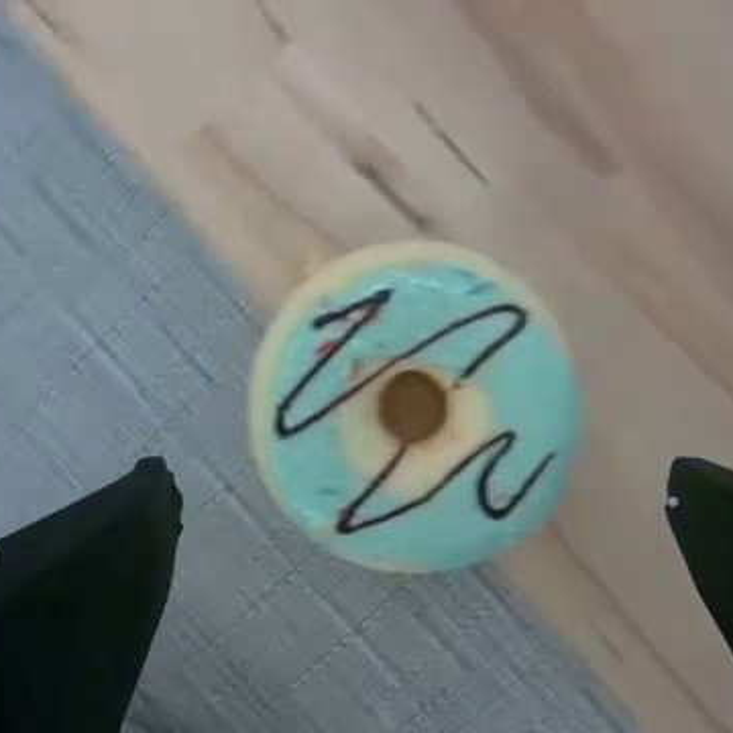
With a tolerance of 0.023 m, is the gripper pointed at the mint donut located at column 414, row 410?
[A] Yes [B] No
[A] Yes
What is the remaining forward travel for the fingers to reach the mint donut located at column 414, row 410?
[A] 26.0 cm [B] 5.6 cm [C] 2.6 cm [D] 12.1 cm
[B] 5.6 cm
